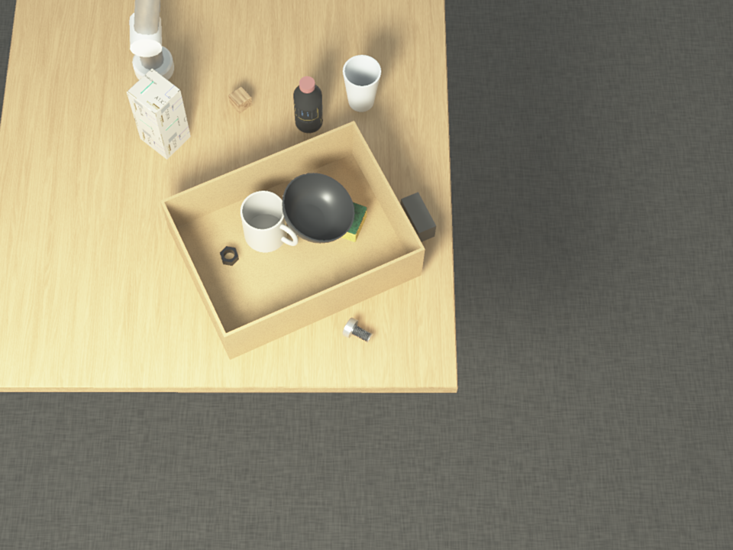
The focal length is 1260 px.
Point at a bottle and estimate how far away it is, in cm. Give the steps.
Position in the image: (308, 105)
Edge pixels: (294, 105), (321, 104)
Span in pixels = √((321 − 294)² + (105 − 104)²) = 27 px
True span ≈ 5.4 cm
Depth = focal length × true span ÷ span in pixels = 1260 × 5.4 ÷ 27 = 252.0 cm
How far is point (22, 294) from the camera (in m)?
2.394
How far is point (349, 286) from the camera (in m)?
2.303
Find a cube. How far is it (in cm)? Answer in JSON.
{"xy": [240, 100], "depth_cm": 253.3}
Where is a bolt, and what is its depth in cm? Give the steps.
Position in the image: (356, 331)
Edge pixels: (345, 325), (371, 338)
Span in pixels = √((371 − 345)² + (338 − 325)²) = 29 px
True span ≈ 5.4 cm
Depth = focal length × true span ÷ span in pixels = 1260 × 5.4 ÷ 29 = 234.6 cm
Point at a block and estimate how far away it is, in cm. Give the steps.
Position in the image: (418, 216)
Edge pixels: (408, 196), (430, 237)
Span in pixels = √((430 − 408)² + (237 − 196)²) = 47 px
True span ≈ 9.0 cm
Depth = focal length × true span ÷ span in pixels = 1260 × 9.0 ÷ 47 = 241.3 cm
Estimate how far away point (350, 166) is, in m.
2.511
